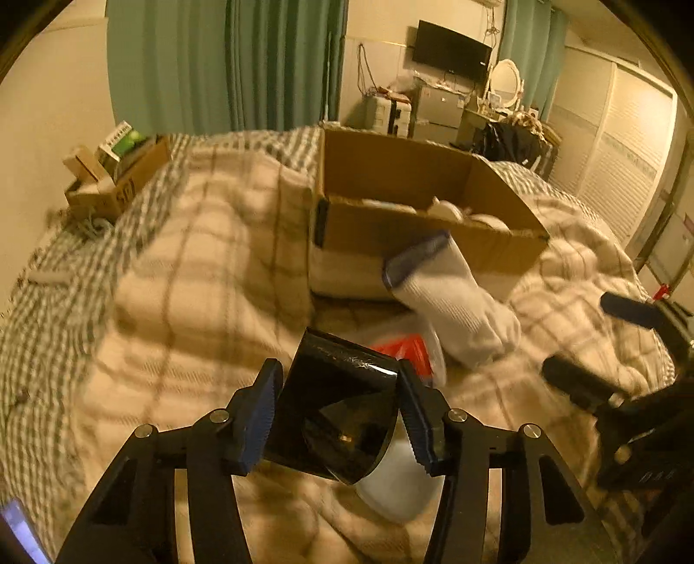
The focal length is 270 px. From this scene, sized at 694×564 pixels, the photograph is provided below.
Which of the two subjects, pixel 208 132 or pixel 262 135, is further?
pixel 208 132

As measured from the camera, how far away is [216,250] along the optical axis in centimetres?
20.4

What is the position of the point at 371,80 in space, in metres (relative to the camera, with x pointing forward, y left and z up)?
(1.643, -0.290, 1.779)

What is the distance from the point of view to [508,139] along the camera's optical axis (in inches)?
42.11

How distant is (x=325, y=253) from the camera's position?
0.625 ft

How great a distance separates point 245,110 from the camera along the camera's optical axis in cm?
174.0

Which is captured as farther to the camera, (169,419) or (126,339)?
(126,339)

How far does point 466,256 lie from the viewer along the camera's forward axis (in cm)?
19.1

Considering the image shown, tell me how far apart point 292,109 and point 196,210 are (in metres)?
2.180

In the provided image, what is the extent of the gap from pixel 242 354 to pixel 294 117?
2.322 metres

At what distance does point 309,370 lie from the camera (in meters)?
0.103

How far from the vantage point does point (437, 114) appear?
156.8 centimetres

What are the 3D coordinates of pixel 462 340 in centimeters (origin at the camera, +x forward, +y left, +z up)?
(16.9, -8.7, -3.0)

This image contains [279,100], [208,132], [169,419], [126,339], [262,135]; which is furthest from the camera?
[279,100]

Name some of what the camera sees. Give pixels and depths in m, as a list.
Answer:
- plaid blanket [195,278]: 0.173 m
- glossy black container [334,417]: 0.100 m

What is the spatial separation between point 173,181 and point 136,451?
378 millimetres

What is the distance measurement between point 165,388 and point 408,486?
0.166 metres

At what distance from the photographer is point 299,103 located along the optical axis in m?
1.784
